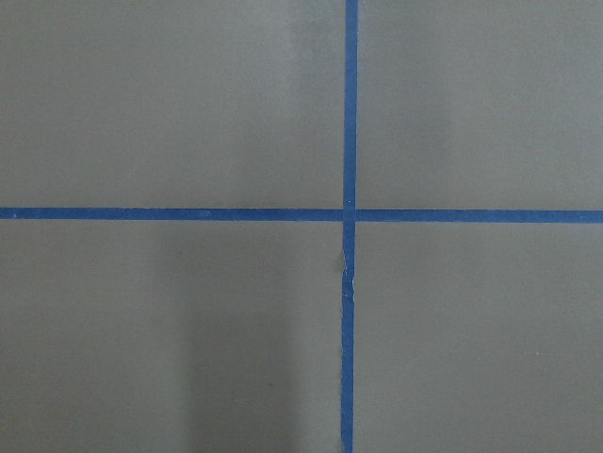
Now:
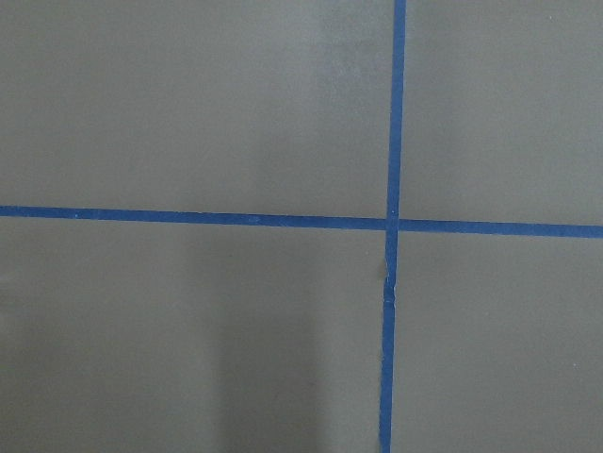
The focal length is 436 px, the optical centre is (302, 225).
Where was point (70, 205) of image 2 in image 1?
[9, 204]
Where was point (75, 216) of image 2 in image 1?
[15, 216]
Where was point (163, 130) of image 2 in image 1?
[105, 122]
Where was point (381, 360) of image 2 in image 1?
[340, 356]
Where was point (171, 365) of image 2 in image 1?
[123, 370]
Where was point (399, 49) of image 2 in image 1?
[352, 30]
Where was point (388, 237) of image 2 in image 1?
[345, 228]
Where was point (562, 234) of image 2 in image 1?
[523, 220]
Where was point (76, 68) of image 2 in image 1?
[11, 57]
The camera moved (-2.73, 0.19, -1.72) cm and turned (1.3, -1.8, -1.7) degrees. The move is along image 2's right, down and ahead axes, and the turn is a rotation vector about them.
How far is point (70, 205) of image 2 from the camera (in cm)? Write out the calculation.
In image 1: (9, 204)
Lens distortion: small
With the camera's turn undone = (9, 204) rotated by (-1.3, 1.8, 1.7) degrees = (29, 206)
Disparity in x = 29 - 70 = -41 px
Pixels from centre = 29 - 302 = -273 px
Depth = (focal length × move right - pixels from centre × move ahead) / disparity = (436 × (-2.73) - (-273) × (-1.72)) / (-41) = (-1190.28 - 469.56) / (-41) = -1659.84 / (-41) = 40.5 cm
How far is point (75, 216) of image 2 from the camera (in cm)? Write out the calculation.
In image 1: (15, 216)
Lens distortion: small
With the camera's turn undone = (15, 216) rotated by (-1.3, 1.8, 1.7) degrees = (35, 218)
Disparity in x = 35 - 75 = -40 px
Pixels from centre = 35 - 302 = -267 px
Depth = (focal length × move right - pixels from centre × move ahead) / disparity = (436 × (-2.73) - (-267) × (-1.72)) / (-40) = (-1190.28 - 459.24) / (-40) = -1649.52 / (-40) = 41.2 cm
